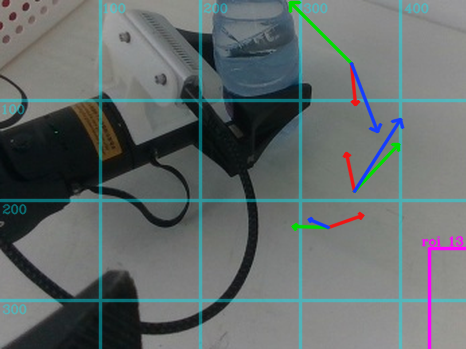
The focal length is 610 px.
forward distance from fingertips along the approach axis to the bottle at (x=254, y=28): 31.1 cm
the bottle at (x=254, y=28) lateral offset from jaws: Left: 3.1 cm
